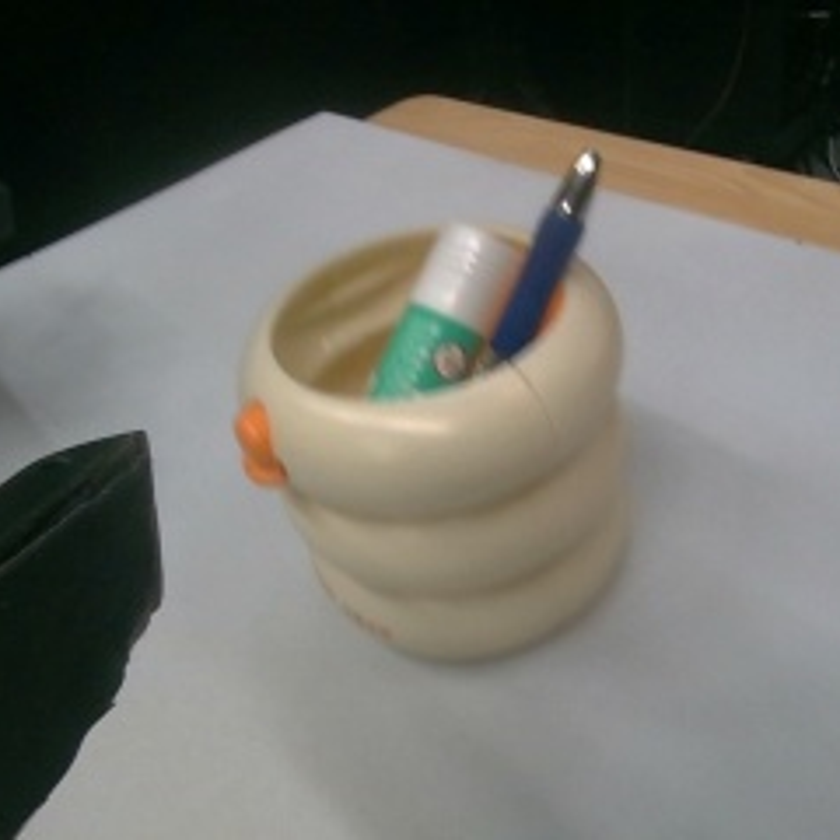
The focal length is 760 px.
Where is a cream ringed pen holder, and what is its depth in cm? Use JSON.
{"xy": [453, 488], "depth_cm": 17.2}
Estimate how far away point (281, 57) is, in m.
1.17
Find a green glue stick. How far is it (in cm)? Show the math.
Location: (460, 292)
Endpoints: (409, 305), (485, 340)
Size in the image = √((485 - 409)² + (340 - 305)²) = 84 px
Real size ≈ 2.3 cm
Depth = focal length × real size / size in the image = 760 × 2.3 / 84 = 20.8 cm
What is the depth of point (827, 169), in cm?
162.8
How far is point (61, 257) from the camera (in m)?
0.49
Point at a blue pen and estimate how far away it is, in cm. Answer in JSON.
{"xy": [561, 225], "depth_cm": 18.7}
